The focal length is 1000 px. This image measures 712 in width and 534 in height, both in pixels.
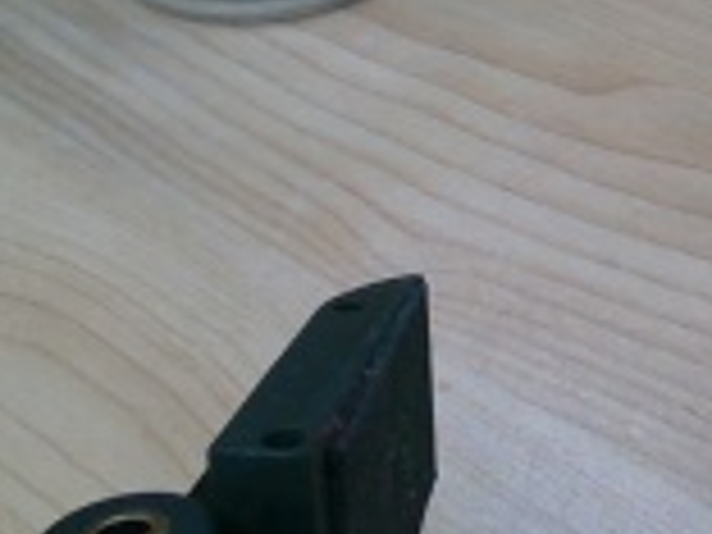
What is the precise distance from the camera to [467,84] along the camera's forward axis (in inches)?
8.58

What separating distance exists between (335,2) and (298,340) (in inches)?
6.71

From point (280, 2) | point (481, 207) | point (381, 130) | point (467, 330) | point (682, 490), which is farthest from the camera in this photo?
point (280, 2)

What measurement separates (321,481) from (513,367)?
94mm

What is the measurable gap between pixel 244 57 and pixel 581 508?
0.452ft

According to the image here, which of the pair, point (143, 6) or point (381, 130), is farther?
point (143, 6)

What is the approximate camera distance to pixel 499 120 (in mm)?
207

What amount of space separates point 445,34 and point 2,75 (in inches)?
3.82

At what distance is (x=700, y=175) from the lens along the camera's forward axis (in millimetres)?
187

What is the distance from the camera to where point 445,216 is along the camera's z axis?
0.19m

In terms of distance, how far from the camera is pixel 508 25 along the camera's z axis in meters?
0.23

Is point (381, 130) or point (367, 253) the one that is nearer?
point (367, 253)

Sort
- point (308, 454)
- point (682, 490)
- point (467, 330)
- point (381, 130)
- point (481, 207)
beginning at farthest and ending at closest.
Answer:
1. point (381, 130)
2. point (481, 207)
3. point (467, 330)
4. point (682, 490)
5. point (308, 454)

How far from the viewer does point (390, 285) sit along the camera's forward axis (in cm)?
10.1

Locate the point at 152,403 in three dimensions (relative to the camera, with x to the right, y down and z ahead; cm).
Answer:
(-3.1, 2.2, 17.0)

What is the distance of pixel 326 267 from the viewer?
185 millimetres

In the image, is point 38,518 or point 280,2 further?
point 280,2

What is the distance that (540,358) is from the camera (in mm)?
162

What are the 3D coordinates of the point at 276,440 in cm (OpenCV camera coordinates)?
(-0.5, 1.3, 7.5)

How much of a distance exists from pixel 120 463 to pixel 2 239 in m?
0.06

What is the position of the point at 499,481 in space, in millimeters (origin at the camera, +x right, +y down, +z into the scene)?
(21, 32, 148)

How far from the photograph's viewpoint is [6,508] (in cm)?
16.1
